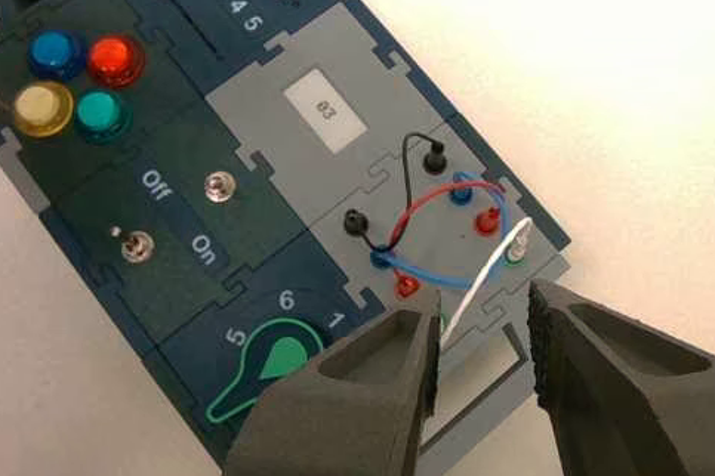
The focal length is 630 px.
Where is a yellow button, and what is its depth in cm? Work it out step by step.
Position in the image: (42, 107)
Edge pixels: (43, 82), (43, 138)
Size in pixels = 138 - 82 = 56 px
True size ~ 3.2 cm
Distance = focal length * true size / size in pixels = 630 * 3.2 / 56 = 36.0 cm
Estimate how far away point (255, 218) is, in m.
0.351
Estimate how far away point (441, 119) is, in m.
0.371
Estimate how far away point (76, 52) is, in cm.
36.2
